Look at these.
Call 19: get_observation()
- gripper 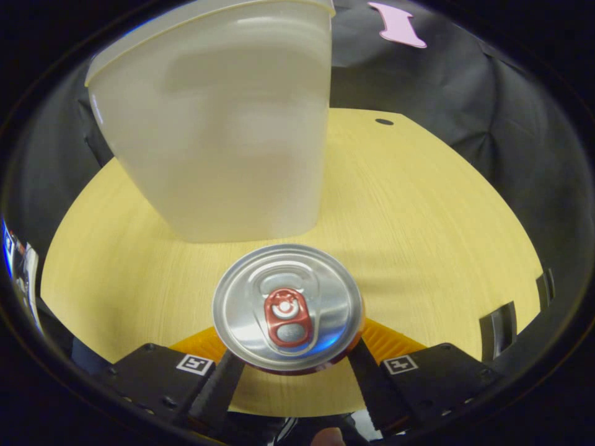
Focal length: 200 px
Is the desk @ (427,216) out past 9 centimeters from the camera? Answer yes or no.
yes
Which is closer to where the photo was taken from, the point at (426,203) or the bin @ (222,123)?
bin @ (222,123)
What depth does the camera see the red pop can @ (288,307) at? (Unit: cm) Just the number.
8.4
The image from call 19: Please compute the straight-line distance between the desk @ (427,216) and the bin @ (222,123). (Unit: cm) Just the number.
25.8
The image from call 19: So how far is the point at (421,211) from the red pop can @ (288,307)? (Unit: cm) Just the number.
23.5
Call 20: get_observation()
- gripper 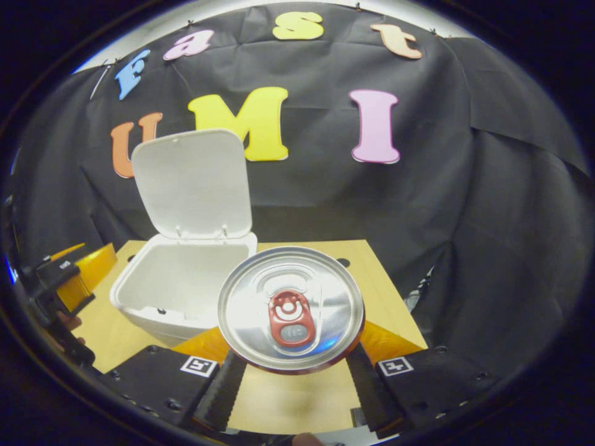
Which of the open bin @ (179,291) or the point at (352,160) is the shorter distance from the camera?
open bin @ (179,291)
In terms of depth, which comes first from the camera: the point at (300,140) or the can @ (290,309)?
can @ (290,309)
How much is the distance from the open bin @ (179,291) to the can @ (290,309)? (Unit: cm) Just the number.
37.2
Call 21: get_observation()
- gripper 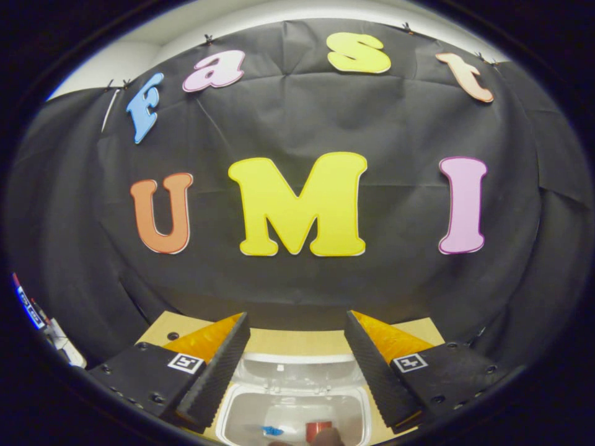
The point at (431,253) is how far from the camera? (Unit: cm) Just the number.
45.4
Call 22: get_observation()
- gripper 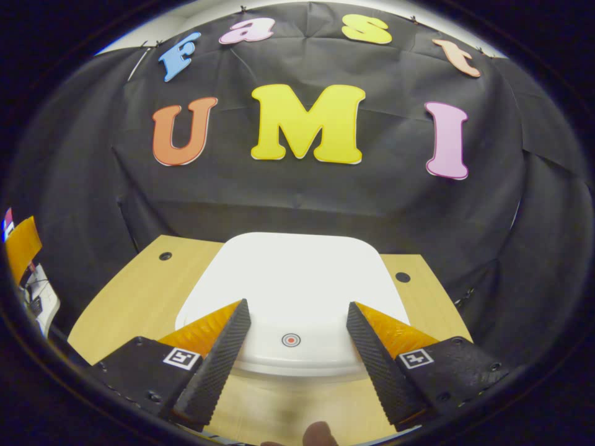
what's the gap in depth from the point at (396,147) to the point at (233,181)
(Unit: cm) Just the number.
12.1
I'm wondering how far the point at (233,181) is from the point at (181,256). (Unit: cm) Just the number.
36.2
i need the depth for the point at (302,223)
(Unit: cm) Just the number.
67.3
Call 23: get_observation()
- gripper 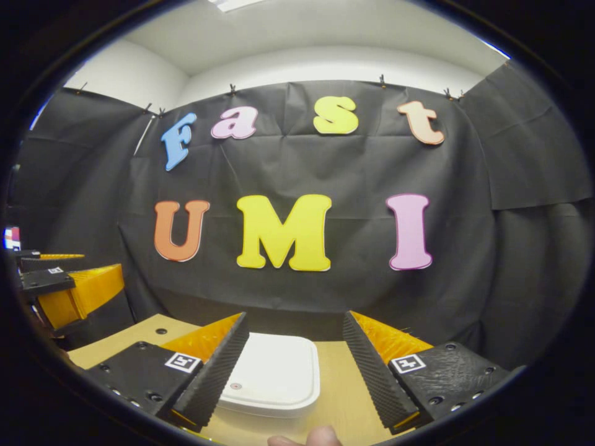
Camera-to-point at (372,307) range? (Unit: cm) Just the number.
63.6
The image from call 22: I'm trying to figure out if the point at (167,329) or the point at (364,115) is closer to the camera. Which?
point at (167,329)
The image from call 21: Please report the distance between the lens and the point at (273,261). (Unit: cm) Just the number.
54.2
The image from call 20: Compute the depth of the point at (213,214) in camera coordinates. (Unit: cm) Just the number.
29.7
